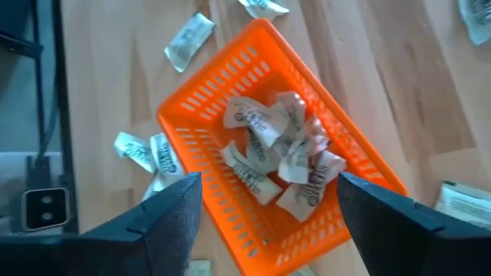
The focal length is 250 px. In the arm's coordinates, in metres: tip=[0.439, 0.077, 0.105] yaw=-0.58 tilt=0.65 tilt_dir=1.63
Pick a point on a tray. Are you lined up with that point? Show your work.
Tray: pixel (231, 92)
Where the gripper would land, going straight down: (308, 180)
Offset right in the picture ≈ -0.067 m
Offset up in the picture ≈ 0.077 m
Picture right, in the arm's axes = (cos(yaw), sin(yaw)) = (cos(-0.58), sin(-0.58)) = (0.836, -0.548)
Picture up, in the arm's axes = (-sin(yaw), cos(yaw)) = (0.548, 0.836)
Move = offset right × picture right + offset up × picture up = -0.067 × (0.836, -0.548) + 0.077 × (0.548, 0.836) = (-0.014, 0.101) m
New position = tip + move = (0.439, 0.077) + (-0.014, 0.101) = (0.425, 0.178) m
Length of the move = √((-0.014)² + 0.101²) = 0.102 m
Lined up (within 0.02 m)? 0.102 ≥ 0.02, so no
